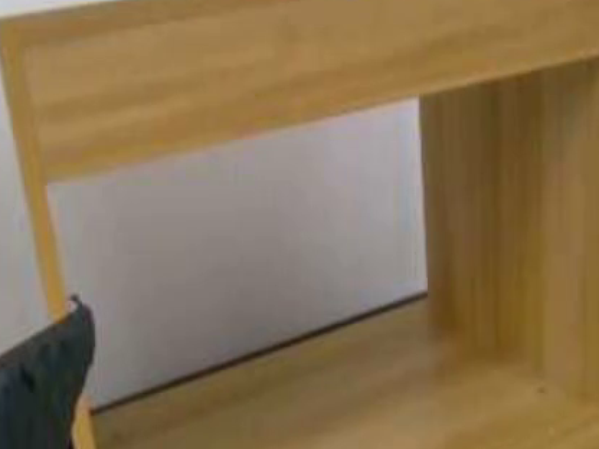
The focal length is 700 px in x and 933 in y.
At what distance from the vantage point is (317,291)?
3.779 feet

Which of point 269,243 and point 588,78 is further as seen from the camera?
point 269,243

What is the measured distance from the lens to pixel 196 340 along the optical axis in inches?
42.75

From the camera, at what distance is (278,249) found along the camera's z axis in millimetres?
1116

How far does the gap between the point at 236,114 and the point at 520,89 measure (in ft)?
1.255

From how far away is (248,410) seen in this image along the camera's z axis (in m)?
0.884

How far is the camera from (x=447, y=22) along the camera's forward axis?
2.064 feet

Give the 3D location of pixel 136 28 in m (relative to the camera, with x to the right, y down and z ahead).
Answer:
(-0.119, -0.107, 0.539)

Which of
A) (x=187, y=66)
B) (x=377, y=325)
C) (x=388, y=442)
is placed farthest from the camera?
(x=377, y=325)

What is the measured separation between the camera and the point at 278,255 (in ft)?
3.666

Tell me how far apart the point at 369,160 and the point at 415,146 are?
86 millimetres

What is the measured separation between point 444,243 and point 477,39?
38.3cm

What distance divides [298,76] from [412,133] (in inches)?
24.20

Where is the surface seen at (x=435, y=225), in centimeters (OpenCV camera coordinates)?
(19.8, 0.1, 101.1)

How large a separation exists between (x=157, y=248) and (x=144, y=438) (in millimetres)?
253

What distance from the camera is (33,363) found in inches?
3.91

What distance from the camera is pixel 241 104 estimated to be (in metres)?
0.576

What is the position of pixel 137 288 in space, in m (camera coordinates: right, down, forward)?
(-0.235, 0.072, 1.041)

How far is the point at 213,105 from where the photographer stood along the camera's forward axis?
1.862 feet

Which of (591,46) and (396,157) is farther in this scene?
(396,157)

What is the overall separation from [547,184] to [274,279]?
474 millimetres

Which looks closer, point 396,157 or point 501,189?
point 501,189

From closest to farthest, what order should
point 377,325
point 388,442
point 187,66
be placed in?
1. point 187,66
2. point 388,442
3. point 377,325
